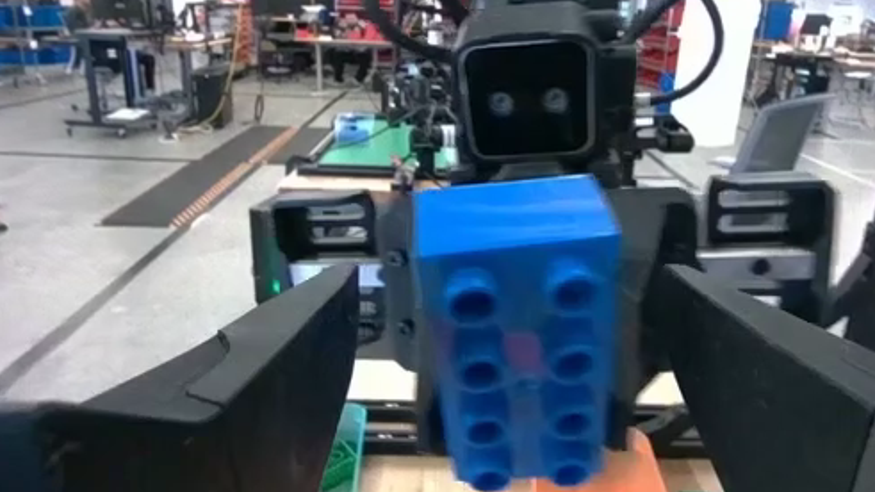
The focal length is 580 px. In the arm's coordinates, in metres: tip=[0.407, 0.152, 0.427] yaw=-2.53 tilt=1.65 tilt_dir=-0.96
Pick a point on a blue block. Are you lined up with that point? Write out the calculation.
Blue block: pixel (514, 319)
Going straight down, the gripper lands at: (520, 328)
Offset right in the picture ≈ -0.003 m
Offset up in the picture ≈ -0.005 m
Picture right, in the arm's axes = (cos(yaw), sin(yaw)) = (cos(-2.53), sin(-2.53)) = (-0.819, -0.574)
Picture up, in the arm's axes = (-sin(yaw), cos(yaw)) = (0.574, -0.819)
Move = offset right × picture right + offset up × picture up = -0.003 × (-0.819, -0.574) + (-0.005) × (0.574, -0.819) = (0.000, 0.006) m
New position = tip + move = (0.407, 0.152) + (0.000, 0.006) = (0.407, 0.158) m
Distance to move = √(0.000² + 0.006²) = 0.006 m
Lined up (within 0.02 m)? 0.006 < 0.02, so yes
